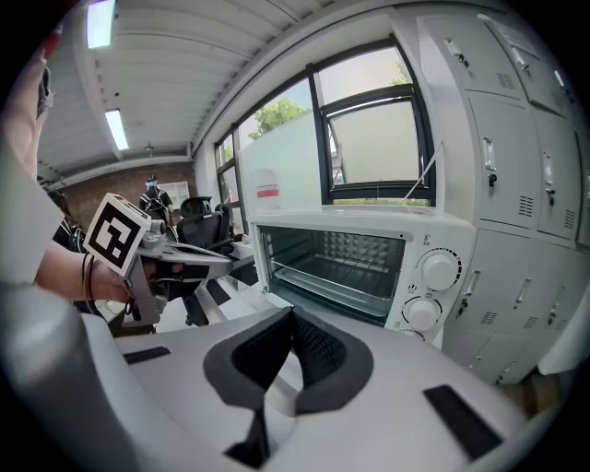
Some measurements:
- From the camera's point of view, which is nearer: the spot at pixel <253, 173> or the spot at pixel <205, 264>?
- the spot at pixel <205, 264>
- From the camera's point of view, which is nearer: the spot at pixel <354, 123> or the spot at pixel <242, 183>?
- the spot at pixel <354, 123>
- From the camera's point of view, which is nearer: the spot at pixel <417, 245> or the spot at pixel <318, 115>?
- the spot at pixel <417, 245>
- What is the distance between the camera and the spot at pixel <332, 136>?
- approx. 46.7 inches
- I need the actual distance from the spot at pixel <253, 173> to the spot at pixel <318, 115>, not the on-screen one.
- approx. 33.4 inches
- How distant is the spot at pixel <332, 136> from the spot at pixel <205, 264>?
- approx. 60.9 inches
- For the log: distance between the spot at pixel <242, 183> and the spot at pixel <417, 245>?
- approx. 101.2 inches
